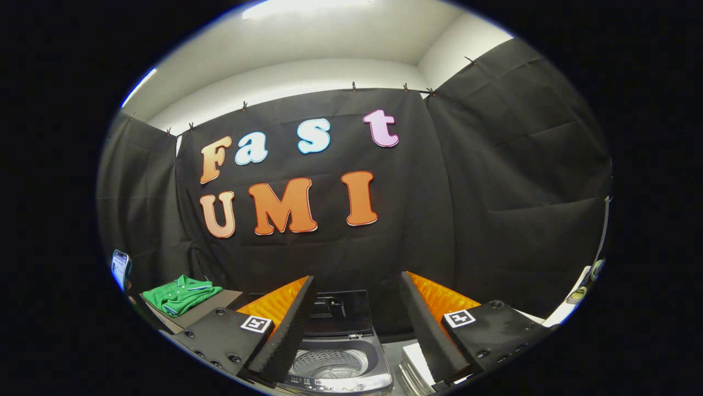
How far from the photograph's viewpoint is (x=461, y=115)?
870 mm

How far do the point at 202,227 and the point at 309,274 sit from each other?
0.865 m

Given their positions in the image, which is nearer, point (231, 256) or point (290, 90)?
point (231, 256)

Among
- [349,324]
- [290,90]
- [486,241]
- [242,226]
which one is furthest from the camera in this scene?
[290,90]

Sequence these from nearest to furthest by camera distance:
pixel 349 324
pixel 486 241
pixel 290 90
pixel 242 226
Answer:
pixel 349 324
pixel 486 241
pixel 242 226
pixel 290 90

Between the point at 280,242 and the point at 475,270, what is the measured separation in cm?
114.3

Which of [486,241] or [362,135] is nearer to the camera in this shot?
[486,241]

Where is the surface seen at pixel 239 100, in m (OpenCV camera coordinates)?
(-0.981, -1.012, 1.017)

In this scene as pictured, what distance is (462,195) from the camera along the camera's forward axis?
36.16 inches

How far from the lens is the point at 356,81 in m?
1.087

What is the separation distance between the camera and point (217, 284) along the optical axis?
94.2cm

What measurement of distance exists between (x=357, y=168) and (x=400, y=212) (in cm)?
37.0

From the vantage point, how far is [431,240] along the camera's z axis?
955 mm

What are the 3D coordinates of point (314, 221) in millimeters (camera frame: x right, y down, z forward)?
(-221, 95, 933)

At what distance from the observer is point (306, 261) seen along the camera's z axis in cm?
93.0

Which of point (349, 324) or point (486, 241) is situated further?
point (486, 241)

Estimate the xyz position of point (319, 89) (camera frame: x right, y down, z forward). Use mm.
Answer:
(-274, -997, 1058)

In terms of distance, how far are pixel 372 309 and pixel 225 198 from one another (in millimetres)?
1229

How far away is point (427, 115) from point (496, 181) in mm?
703

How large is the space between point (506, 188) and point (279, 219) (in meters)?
1.236

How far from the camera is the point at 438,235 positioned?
3.136 ft

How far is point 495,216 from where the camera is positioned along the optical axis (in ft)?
2.465

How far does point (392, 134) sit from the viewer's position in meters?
1.004
